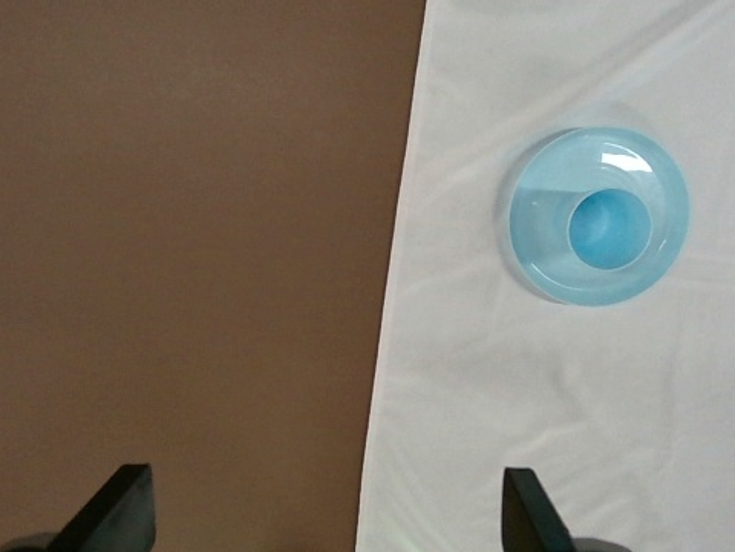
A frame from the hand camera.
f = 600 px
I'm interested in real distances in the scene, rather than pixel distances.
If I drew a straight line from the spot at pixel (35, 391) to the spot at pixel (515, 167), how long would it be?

58.9 cm

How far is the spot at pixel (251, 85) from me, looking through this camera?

60.5 cm

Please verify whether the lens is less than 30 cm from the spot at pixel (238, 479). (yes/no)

No

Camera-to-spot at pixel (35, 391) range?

67.5 cm

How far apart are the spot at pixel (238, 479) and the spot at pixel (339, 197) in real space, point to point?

34.8 cm

